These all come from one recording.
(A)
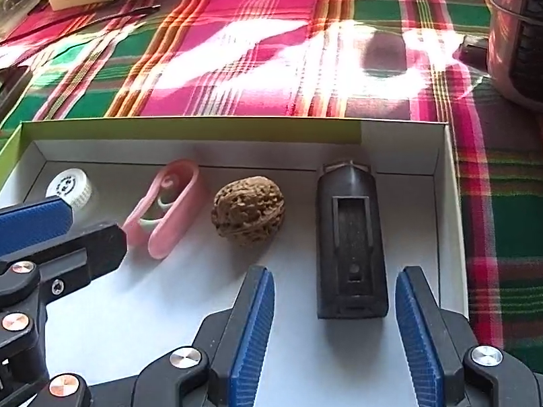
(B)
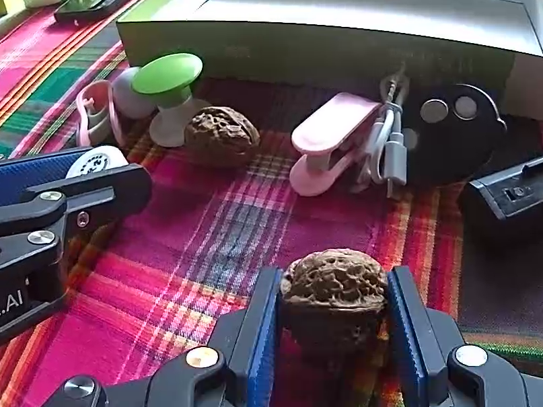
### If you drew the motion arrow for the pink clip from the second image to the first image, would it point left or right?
left

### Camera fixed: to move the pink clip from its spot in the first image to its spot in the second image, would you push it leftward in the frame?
no

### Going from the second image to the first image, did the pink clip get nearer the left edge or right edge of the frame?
left edge

